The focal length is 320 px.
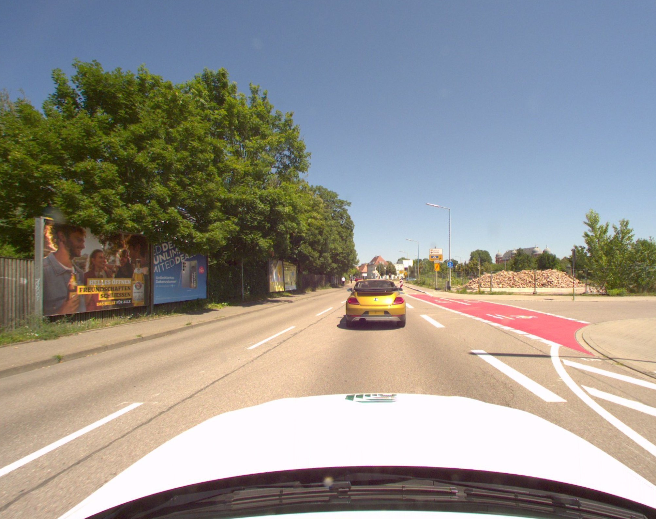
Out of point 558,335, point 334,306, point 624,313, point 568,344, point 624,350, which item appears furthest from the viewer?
point 334,306

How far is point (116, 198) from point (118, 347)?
501 centimetres

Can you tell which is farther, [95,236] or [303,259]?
[303,259]

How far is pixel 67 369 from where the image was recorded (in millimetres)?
6631

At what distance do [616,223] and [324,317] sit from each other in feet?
79.0

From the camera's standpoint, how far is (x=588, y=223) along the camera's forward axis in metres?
22.0

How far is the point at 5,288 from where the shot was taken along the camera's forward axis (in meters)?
8.68

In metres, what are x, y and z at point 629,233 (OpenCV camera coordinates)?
(22.25, -1.92, 20.79)

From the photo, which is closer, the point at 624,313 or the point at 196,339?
the point at 196,339

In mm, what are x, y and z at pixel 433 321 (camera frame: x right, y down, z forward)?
(3679, 2127, 10478)

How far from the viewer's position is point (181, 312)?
48.5 ft

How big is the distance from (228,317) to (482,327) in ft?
31.6

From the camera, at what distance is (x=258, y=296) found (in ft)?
71.1

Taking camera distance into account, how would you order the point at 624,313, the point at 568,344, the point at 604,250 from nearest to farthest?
the point at 568,344
the point at 624,313
the point at 604,250

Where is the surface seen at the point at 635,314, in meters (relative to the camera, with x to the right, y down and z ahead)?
(12.02, 2.12, 10.86)

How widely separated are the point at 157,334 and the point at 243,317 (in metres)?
4.75

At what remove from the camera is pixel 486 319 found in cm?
1044

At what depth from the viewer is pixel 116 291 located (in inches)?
454

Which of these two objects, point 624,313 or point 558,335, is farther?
point 624,313

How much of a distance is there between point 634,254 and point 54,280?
30624 millimetres

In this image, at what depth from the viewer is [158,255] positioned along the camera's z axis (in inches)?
529

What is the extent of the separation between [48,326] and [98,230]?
9.43 feet

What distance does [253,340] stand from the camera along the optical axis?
27.9 feet
